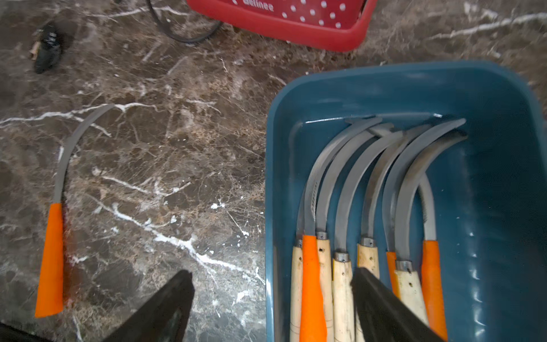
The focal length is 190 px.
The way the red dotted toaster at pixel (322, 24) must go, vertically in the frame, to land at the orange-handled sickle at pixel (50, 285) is down.
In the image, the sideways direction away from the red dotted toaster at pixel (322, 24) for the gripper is left.
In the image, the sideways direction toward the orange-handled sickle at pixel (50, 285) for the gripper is left.
